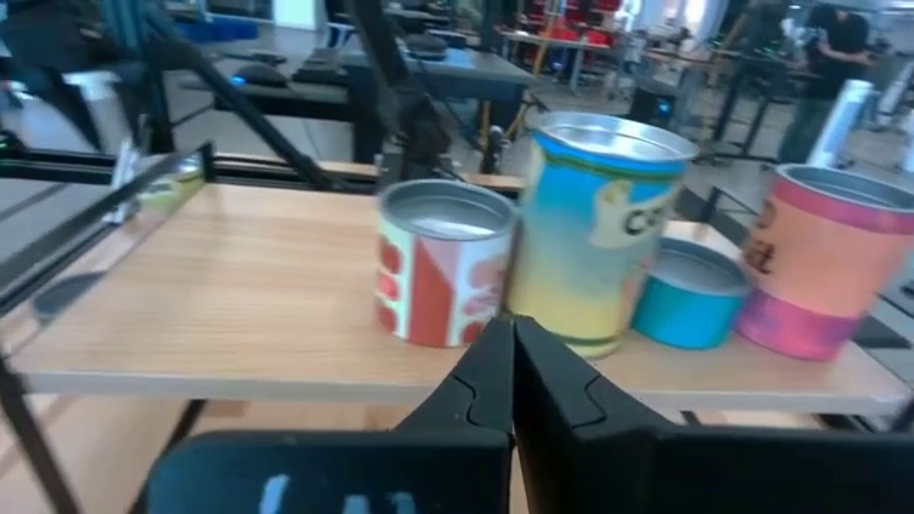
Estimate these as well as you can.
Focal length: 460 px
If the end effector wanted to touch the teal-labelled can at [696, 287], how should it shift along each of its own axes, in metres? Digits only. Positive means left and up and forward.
(-0.103, -0.036, 0.111)
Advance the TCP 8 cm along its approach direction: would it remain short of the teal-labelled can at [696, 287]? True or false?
true
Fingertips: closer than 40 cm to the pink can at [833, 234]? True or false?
true
